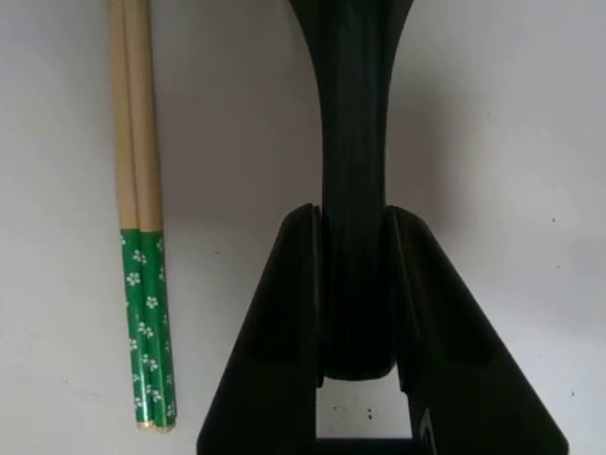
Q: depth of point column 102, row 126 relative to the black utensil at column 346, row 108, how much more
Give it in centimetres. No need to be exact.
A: 4
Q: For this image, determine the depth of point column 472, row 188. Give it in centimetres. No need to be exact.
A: 16
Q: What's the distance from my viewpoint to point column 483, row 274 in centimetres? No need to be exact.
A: 16
